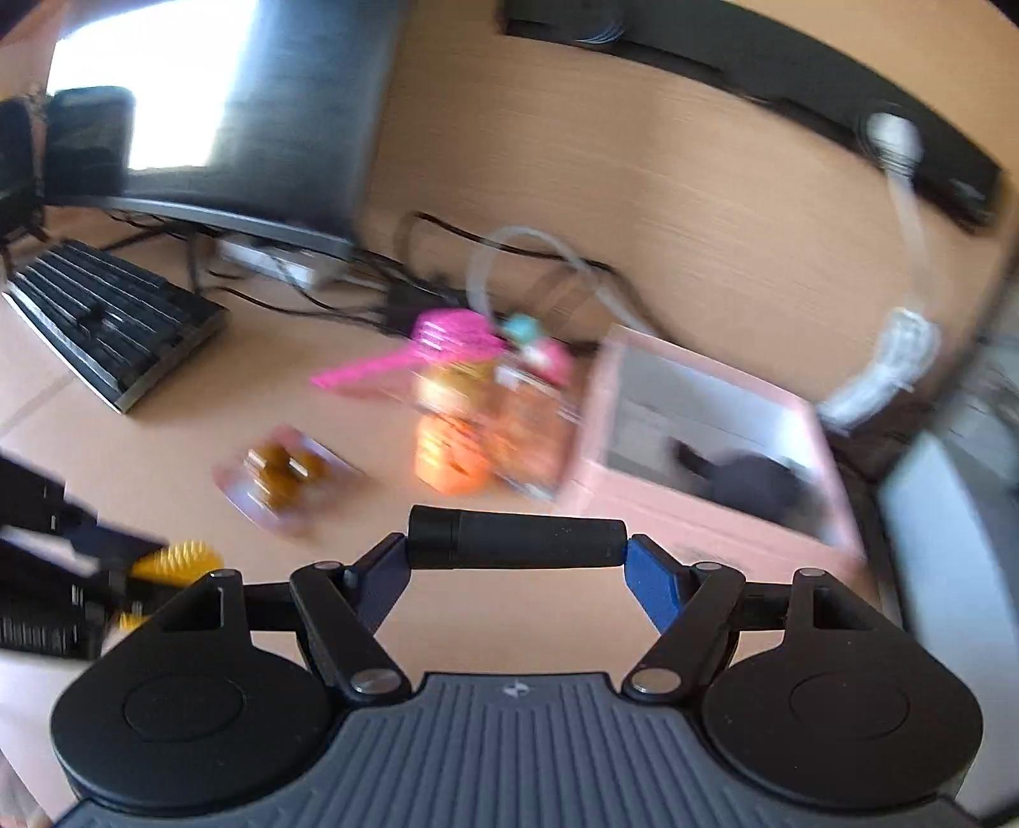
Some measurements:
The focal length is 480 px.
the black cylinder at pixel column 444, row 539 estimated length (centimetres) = 6
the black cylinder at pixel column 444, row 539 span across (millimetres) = 15
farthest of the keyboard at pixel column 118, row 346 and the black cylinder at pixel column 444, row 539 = keyboard
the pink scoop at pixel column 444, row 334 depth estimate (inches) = 15
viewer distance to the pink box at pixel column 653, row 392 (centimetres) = 44
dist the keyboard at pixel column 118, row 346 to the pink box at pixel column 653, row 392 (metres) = 0.49
